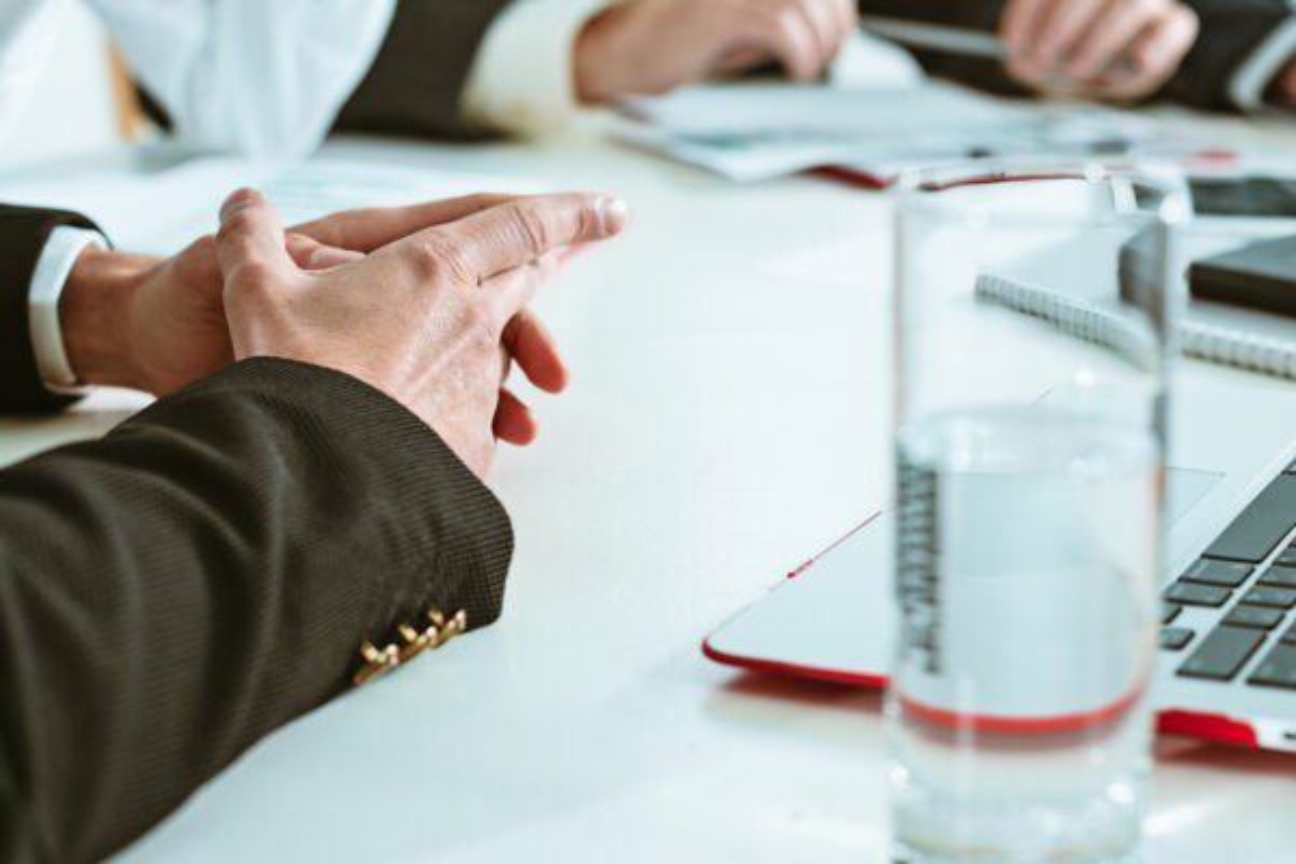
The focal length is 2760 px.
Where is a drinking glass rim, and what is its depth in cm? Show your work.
Position in the image: (1042, 169)
Edge pixels: (893, 186), (1186, 189)
Apparent span = √((1186 − 893)² + (189 − 186)²) = 293 px
Actual span ≈ 6.9 cm
Depth = focal length × actual span / apparent span = 2760 × 6.9 / 293 = 65.0 cm
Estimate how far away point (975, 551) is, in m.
0.626
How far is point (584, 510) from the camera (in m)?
0.876
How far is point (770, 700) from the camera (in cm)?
74.2
